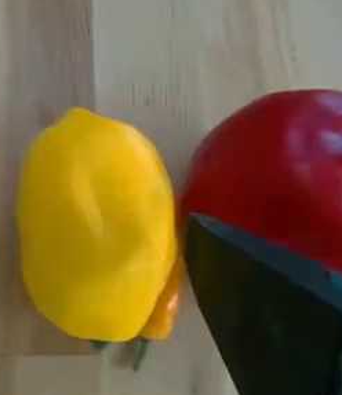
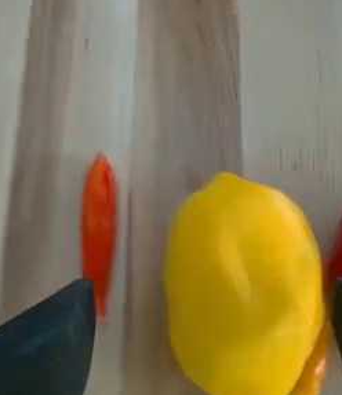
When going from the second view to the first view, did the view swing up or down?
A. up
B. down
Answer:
B
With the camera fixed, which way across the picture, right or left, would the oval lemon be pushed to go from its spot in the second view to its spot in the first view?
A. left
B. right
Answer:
A
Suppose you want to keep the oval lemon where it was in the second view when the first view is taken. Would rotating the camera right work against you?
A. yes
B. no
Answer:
A
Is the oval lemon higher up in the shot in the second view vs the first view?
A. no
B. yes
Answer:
A
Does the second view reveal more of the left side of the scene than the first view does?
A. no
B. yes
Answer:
B
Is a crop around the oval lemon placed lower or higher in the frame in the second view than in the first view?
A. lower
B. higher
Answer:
A
